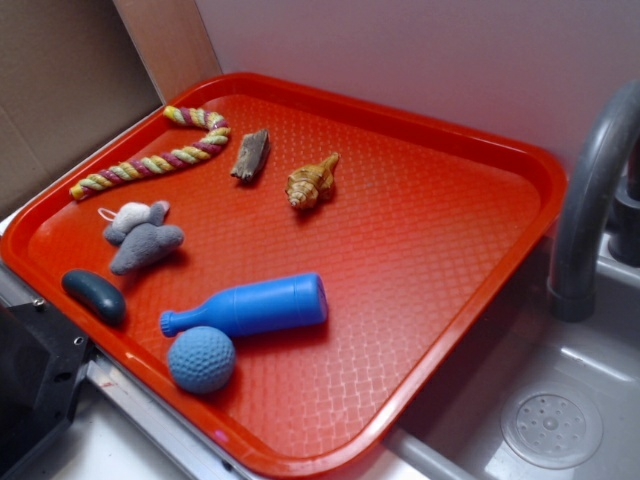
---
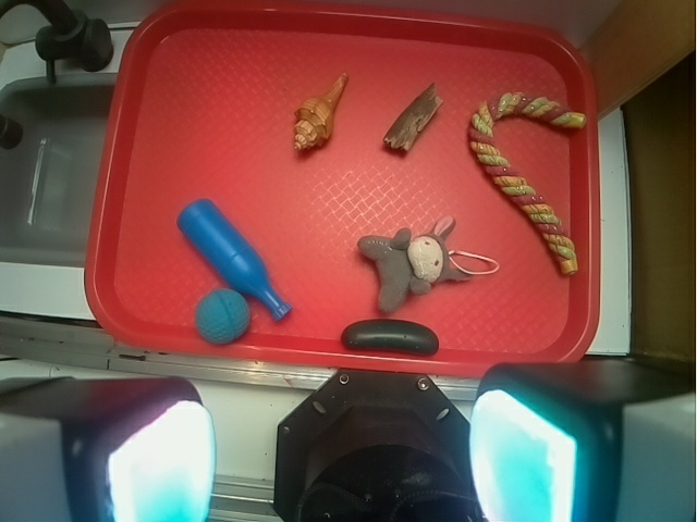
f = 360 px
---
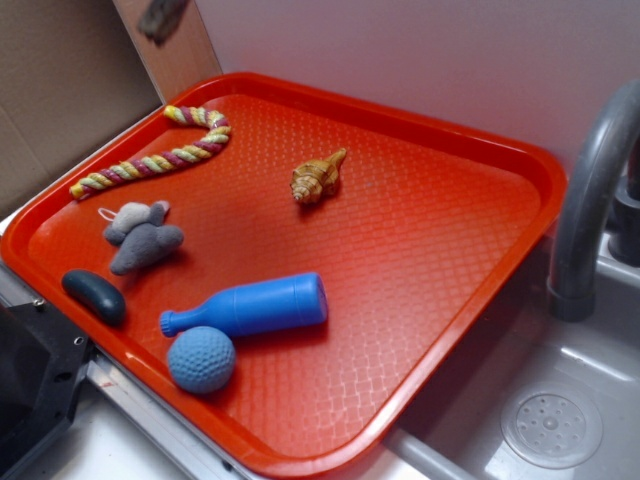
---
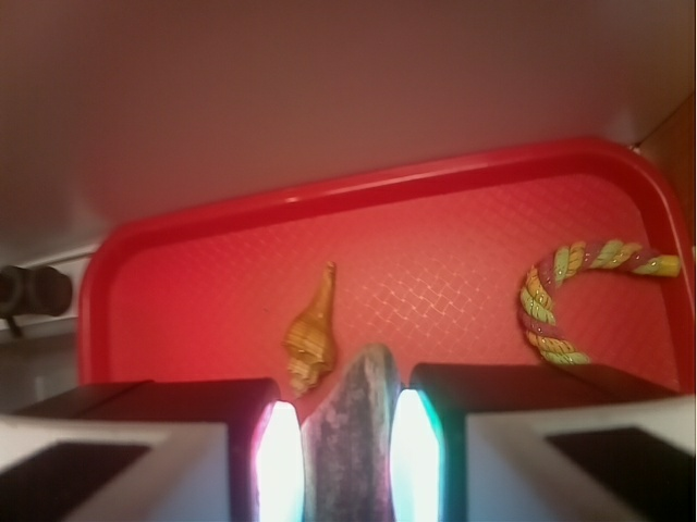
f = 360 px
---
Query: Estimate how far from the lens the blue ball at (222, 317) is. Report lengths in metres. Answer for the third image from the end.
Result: roughly 0.261 m
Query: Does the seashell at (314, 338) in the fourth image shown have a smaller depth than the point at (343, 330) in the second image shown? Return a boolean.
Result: true
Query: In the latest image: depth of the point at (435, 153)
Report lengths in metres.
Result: roughly 0.219 m
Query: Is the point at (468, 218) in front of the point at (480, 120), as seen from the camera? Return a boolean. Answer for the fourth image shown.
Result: false
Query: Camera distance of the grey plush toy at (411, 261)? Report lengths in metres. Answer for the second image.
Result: roughly 0.256 m
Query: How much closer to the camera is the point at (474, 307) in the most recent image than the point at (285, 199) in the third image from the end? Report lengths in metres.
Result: 0.078 m
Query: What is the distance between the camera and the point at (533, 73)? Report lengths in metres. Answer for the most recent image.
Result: roughly 0.159 m
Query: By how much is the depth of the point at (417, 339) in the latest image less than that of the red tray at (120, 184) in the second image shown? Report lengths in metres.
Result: 0.077 m
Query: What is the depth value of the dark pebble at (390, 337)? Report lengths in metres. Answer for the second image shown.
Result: roughly 0.263 m
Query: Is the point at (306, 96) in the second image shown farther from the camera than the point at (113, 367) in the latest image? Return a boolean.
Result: true
